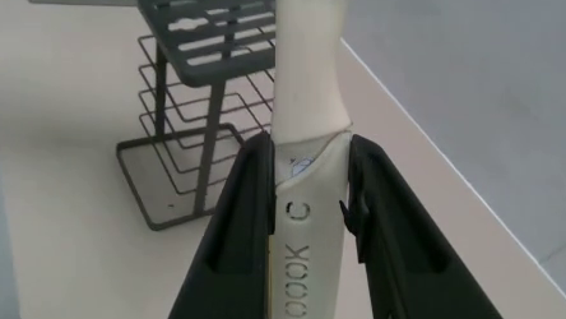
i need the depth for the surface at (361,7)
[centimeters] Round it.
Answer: 78
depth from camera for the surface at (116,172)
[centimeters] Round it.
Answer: 43
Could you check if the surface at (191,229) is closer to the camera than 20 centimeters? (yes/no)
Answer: No
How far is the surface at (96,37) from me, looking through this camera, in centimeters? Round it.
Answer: 54
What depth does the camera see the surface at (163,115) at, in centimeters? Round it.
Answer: 45
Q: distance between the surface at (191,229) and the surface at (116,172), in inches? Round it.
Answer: 4
